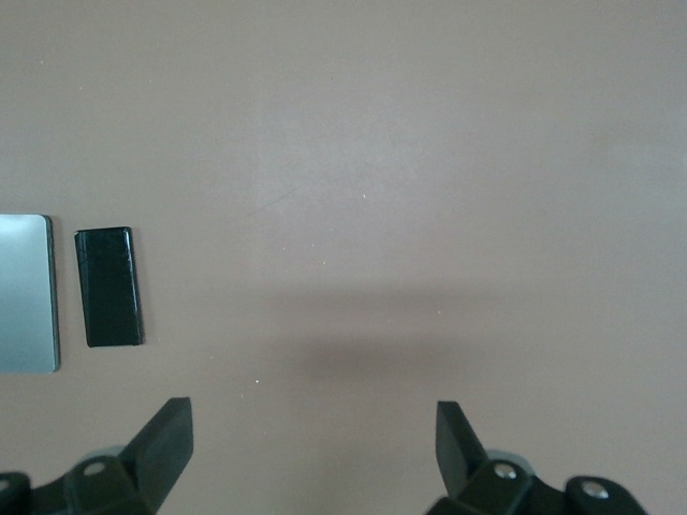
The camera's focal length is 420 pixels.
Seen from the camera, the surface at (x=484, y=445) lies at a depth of 56.2 centimeters.
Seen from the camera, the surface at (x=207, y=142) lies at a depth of 53.0 centimeters.
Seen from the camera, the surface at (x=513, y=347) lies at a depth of 54.8 centimeters.
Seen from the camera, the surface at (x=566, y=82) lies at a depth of 51.6 centimeters.
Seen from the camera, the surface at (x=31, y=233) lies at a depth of 53.9 centimeters.
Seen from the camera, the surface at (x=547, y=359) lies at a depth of 54.9 centimeters.
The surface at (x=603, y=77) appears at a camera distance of 51.5 centimeters.
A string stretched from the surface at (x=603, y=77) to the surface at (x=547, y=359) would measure 36.7 centimeters.
